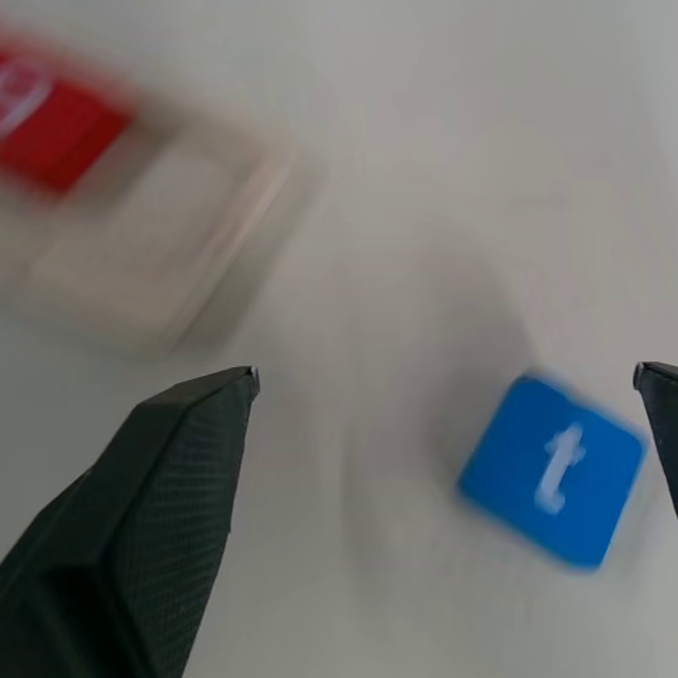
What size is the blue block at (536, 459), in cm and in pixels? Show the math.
True span ≈ 3.2 cm
Opposite edges: (488, 431), (620, 509)
Span in the image = √((620 − 488)² + (509 − 431)²) = 153 px
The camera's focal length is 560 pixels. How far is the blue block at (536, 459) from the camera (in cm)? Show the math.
Depth = focal length × true span ÷ span in the image = 560 × 3.2 ÷ 153 = 11.7 cm
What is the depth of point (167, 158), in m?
0.14
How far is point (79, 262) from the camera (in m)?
0.13
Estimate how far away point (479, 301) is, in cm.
14.4
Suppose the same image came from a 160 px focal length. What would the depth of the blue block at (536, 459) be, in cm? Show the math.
Depth = focal length × true span ÷ span in the image = 160 × 3.2 ÷ 153 = 3.3 cm
